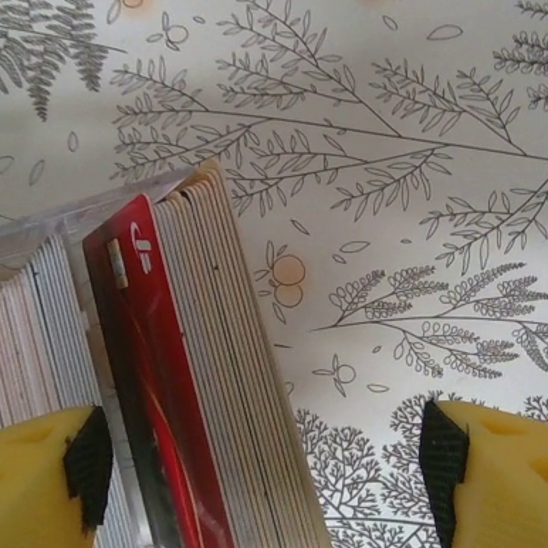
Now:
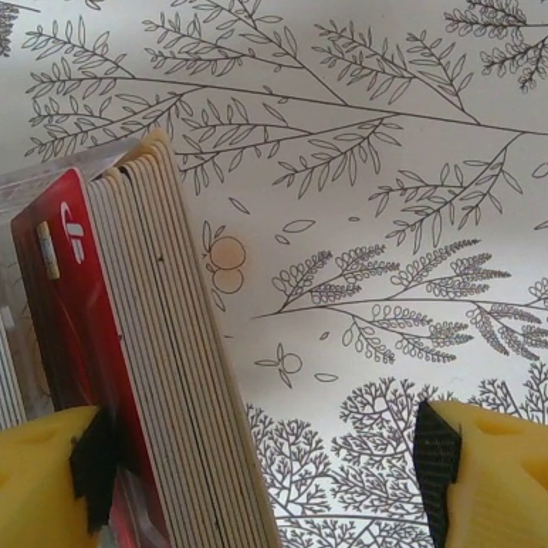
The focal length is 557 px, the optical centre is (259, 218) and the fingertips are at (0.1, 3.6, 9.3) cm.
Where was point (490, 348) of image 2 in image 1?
[535, 367]
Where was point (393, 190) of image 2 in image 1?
[443, 216]
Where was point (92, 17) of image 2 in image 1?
[172, 57]
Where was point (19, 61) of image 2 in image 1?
[107, 96]
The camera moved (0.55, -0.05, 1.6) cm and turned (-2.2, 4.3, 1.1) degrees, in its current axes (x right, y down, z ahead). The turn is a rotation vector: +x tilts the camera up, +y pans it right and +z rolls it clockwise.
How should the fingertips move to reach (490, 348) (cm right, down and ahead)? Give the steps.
Same point in image 1: (535, 367)
Lens distortion: small
Without the rotation = (535, 367) rotated by (2.2, -4.3, -1.1) degrees = (485, 335)
Disparity in y = 335 − 348 = -13 px
Pixels from centre = 335 − 218 = 117 px
Depth = (focal length × move down − pixels from centre × move ahead) / disparity = (557 × (-0.05) − 117 × 1.6) / (-13) = (-27.85 − 187.2) / (-13) = -215.05 / (-13) = 16.5 cm
Right of the camera = (x − centre x) × depth / focal length = (490 − 259) × 16.5 / 557 = 6.8 cm
Down from the camera = (y − centre y) × depth / focal length = (348 − 218) × 16.5 / 557 = 3.9 cm
Offset = (right, down, depth) − fingertips = (6.8, 3.9, 16.5) − (0.1, 3.6, 9.3) = (6.7, 0.3, 7.2) cm
Between the fingers? no
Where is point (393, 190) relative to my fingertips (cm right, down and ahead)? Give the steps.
Same point in image 1: (443, 216)
Lens distortion: small
Without the rotation = (443, 216) rotated by (2.2, -4.3, -1.1) degrees = (398, 192)
Disparity in x = 398 − 393 = 5 px, too small to triangulate
Depth ≈ 16.4 cm
Right of the camera = (x − centre x) × depth / focal length = (393 − 259) × 16.4 / 557 = 3.9 cm
Down from the camera = (y − centre y) × depth / focal length = (190 − 218) × 16.4 / 557 = -0.8 cm
Offset = (right, down, depth) − fingertips = (3.9, -0.8, 16.4) − (0.1, 3.6, 9.3) = (3.8, -4.4, 7.1) cm
Between the fingers? no
